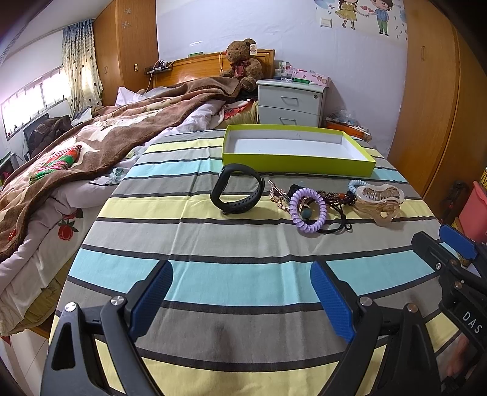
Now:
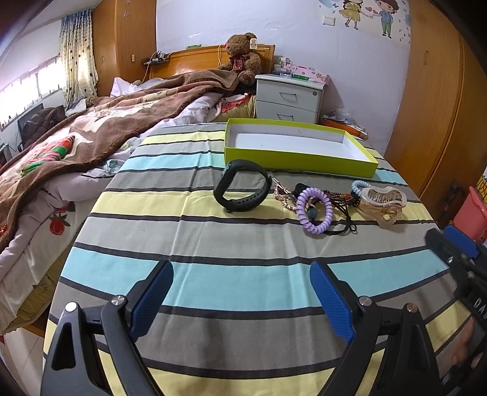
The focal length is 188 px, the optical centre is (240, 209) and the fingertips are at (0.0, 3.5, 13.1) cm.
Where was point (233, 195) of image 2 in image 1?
[229, 198]
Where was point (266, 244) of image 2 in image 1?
[259, 243]
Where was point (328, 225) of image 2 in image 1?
[322, 224]
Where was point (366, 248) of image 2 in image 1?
[361, 245]
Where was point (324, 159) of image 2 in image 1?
[322, 160]
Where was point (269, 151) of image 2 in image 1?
[267, 155]
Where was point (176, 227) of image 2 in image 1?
[176, 228]
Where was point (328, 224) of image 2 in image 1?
[322, 223]
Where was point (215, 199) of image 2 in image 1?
[213, 203]
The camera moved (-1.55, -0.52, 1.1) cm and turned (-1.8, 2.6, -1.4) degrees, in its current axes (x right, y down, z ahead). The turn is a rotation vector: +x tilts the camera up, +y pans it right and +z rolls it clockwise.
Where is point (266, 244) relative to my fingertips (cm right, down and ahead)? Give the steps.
In image 1: (259, 243)
Lens distortion: small
Without the rotation = (259, 243) rotated by (1.8, -2.6, 1.4) degrees = (250, 237)
Shift in x = 250 - 266 = -16 px
Pixels from centre = 250 - 240 = 10 px
Depth = (focal length * move right - pixels from centre * move ahead) / shift = (188 * (-1.55) - 10 * 1.1) / (-16) = (-291.4 - 11) / (-16) = -302.4 / (-16) = 18.9 cm
Right of the camera = (x - centre x) * depth / focal length = (266 - 240) * 18.9 / 188 = 2.6 cm
Down from the camera = (y - centre y) * depth / focal length = (244 - 209) * 18.9 / 188 = 3.5 cm
From the fingertips = (right, down, depth) - fingertips = (2.6, 3.5, 18.9) - (0.0, 3.5, 13.1) = (2.6, 0.0, 5.8) cm
Would closing now pinch that exact spot? no
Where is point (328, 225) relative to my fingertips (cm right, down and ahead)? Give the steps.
In image 1: (322, 224)
Lens distortion: too large to triangulate
Depth ≈ 19.8 cm
Right of the camera ≈ 10.0 cm
Down from the camera ≈ 1.8 cm
From the fingertips = (right, down, depth) - fingertips = (10.0, 1.8, 19.8) - (0.0, 3.5, 13.1) = (10.0, -1.7, 6.7) cm
Would closing now pinch that exact spot? no
